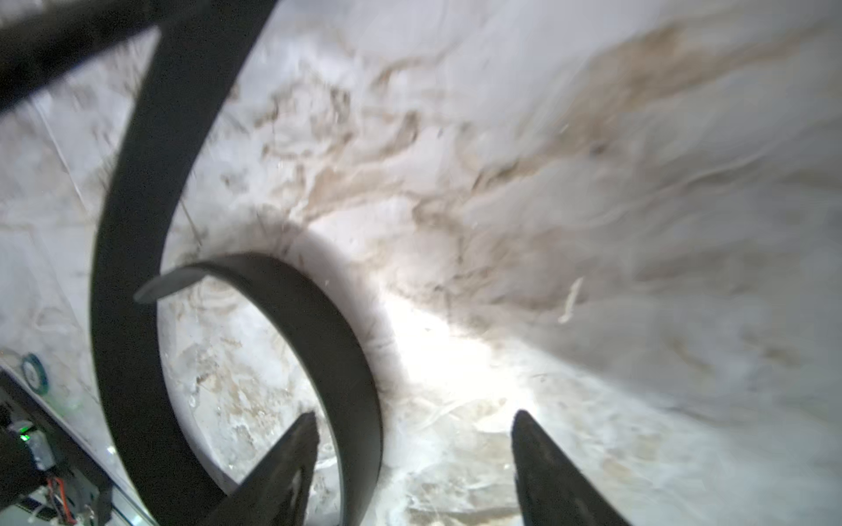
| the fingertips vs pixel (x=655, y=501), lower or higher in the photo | Higher |
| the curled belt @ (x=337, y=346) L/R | Left |
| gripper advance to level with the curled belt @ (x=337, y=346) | 4.4 cm |
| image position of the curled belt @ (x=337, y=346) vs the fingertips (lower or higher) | Higher |
